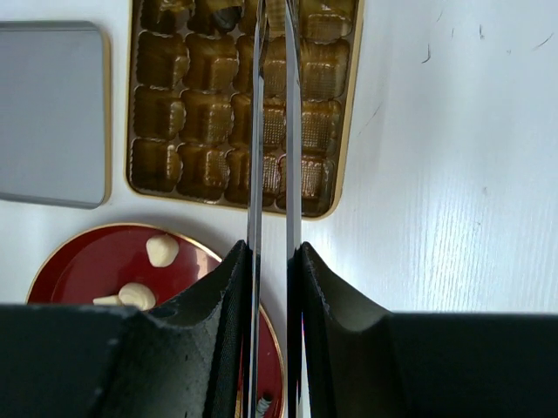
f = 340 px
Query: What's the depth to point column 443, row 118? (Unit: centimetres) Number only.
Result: 27.8
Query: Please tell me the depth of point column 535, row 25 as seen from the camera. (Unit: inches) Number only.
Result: 10.1
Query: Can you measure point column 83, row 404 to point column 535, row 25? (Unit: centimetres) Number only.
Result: 34.8
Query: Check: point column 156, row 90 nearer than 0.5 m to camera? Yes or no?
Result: yes
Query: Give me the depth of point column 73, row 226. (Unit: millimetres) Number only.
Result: 371
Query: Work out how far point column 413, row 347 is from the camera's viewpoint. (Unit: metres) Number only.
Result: 0.032
